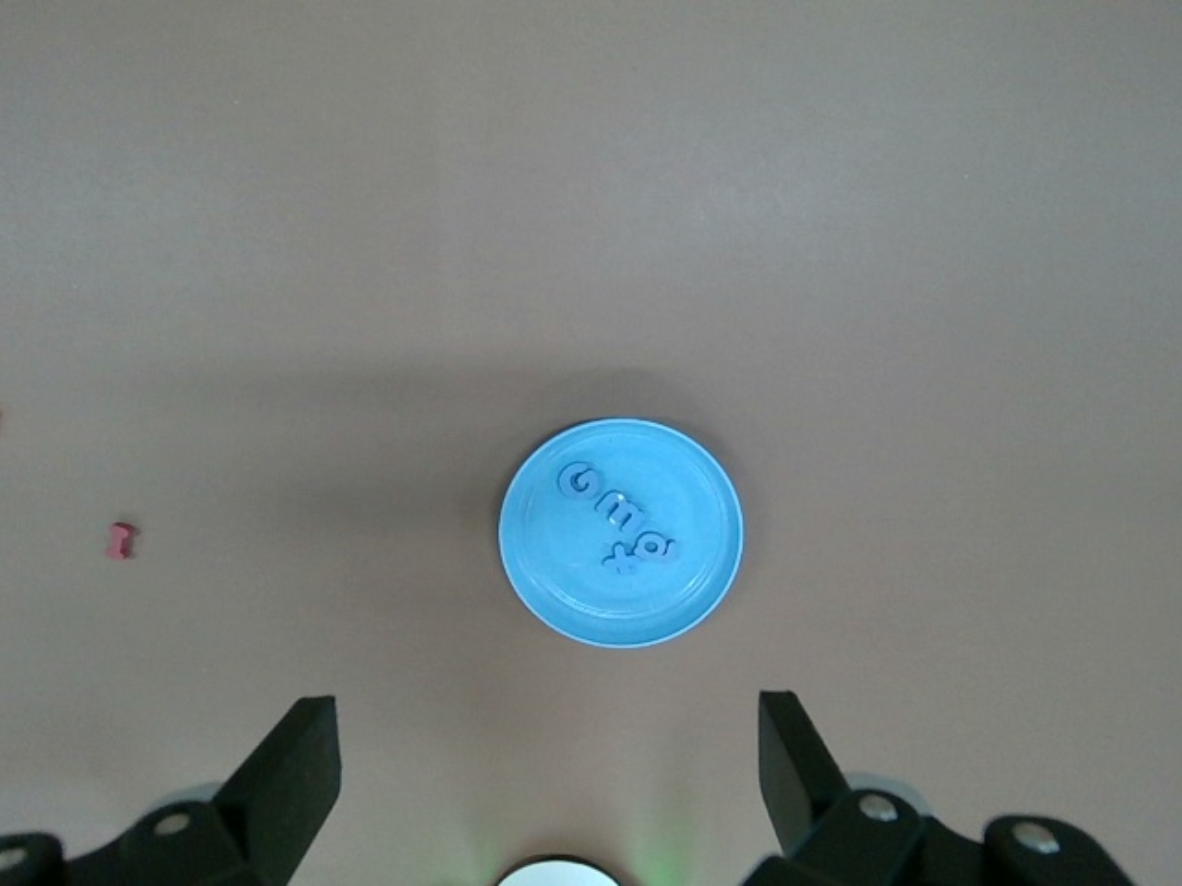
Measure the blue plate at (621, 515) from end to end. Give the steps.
Real span ≈ 19.8 cm
Opposite edges: (499, 533), (743, 533)
Span in the image = 743 − 499 = 244 px
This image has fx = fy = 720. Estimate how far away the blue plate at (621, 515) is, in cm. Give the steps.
Distance = focal length × real span / span in the image = 720 × 19.8 / 244 = 58.4 cm
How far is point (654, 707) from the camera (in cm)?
64.3
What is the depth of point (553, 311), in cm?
56.2
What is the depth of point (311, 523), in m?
0.609
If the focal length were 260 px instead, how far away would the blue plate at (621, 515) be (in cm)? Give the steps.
Distance = focal length × real span / span in the image = 260 × 19.8 / 244 = 21.1 cm
